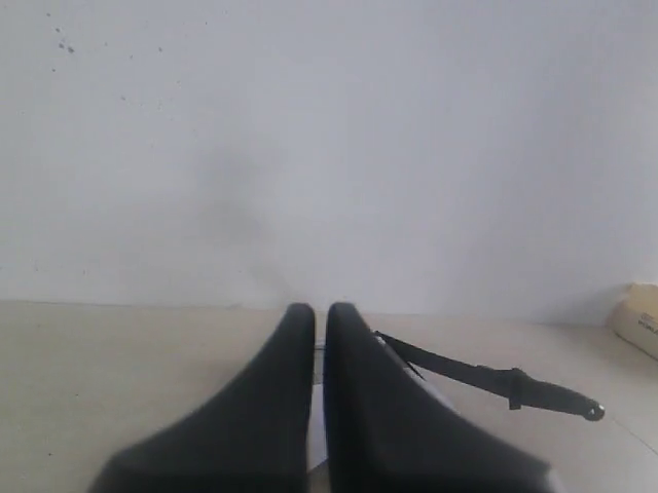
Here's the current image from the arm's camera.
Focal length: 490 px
1. Work out which of pixel (351, 345) and pixel (169, 344) is closer to the camera. Tell me briefly.
Should be pixel (351, 345).
2. In three-dimensional space, how far apart are pixel (169, 344) and pixel (625, 412)? Tell me briefly.
My estimate is 79.7 cm.
3. Measured from the camera, is pixel (625, 412) farther than pixel (33, 212)? Answer yes or no.
yes
4. What is the distance between the camera and pixel (423, 194)? Tell me briefly.
Depth: 85.0 cm.
5. Let me know whether pixel (568, 54) is farther from the camera than 200 cm. Answer yes or no.
no
6. Compute the depth of pixel (398, 182) in camera coordinates. Tell me briefly.
It's about 81.5 cm away.
